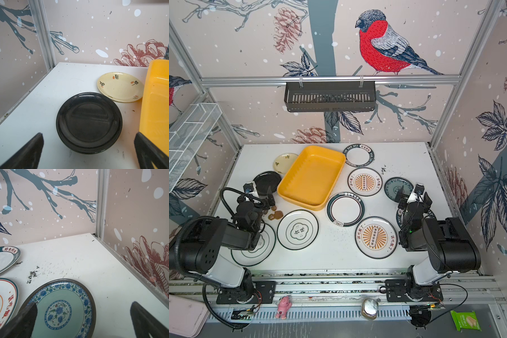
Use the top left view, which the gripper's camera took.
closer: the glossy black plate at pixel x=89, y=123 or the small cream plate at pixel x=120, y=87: the glossy black plate
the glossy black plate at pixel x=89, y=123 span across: 15 cm
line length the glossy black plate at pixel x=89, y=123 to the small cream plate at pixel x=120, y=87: 17 cm
